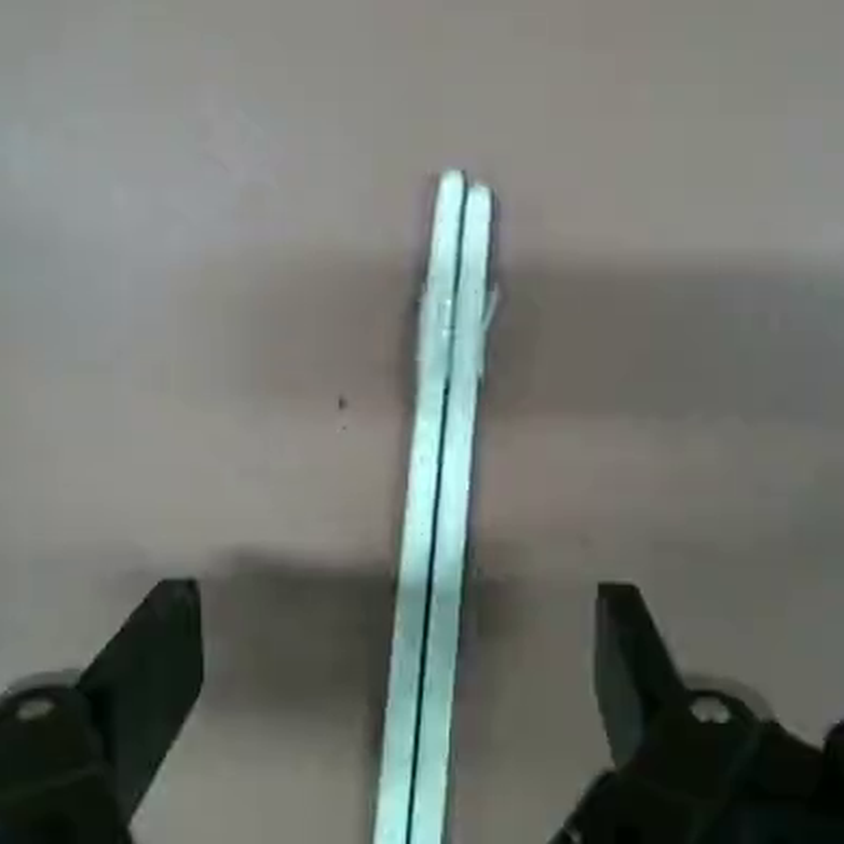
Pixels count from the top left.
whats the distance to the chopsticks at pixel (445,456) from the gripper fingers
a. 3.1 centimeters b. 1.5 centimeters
a
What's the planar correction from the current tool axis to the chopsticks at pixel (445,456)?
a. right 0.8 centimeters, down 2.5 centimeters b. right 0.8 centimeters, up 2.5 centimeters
b
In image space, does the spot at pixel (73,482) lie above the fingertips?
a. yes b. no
a
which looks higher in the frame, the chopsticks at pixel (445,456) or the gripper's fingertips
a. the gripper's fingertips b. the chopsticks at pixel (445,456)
b
